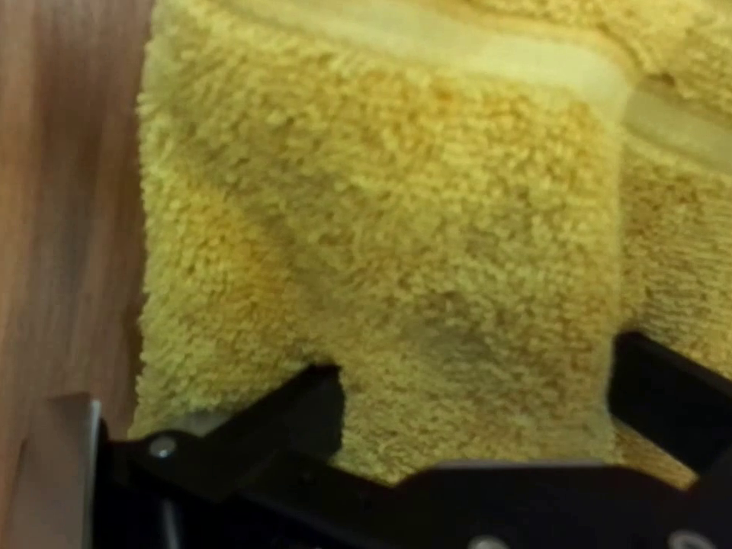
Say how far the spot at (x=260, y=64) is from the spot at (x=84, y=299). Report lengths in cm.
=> 7.0
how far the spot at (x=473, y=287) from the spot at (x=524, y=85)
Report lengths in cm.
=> 4.5
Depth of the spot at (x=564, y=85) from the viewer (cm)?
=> 12.2
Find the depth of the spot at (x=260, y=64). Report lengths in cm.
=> 11.3
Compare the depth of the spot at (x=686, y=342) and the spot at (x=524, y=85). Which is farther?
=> spot at (x=686, y=342)
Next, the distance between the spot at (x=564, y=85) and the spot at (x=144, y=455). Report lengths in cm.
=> 11.2
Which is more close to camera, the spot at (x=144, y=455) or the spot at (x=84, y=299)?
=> spot at (x=144, y=455)
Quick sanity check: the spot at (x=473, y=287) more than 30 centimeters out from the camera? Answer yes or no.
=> No
